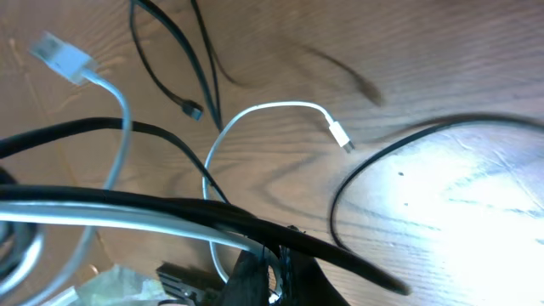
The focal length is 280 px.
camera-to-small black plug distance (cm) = 35.1
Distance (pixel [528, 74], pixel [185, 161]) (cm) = 37.4
